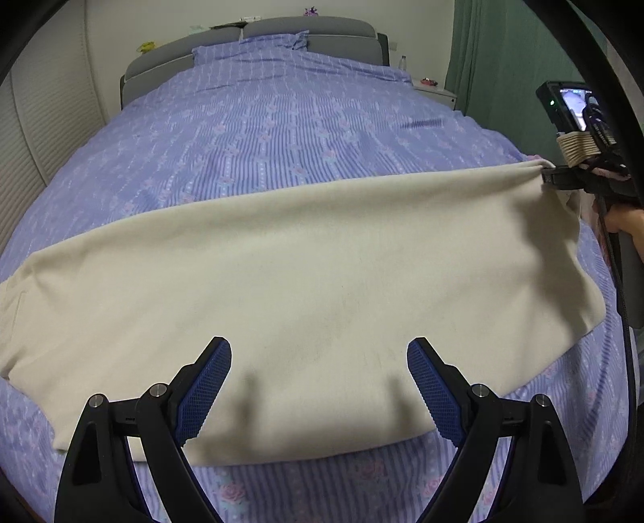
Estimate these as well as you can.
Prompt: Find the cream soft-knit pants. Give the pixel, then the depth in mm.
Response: (306, 282), 210 mm

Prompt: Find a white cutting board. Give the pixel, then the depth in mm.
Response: No white cutting board visible.

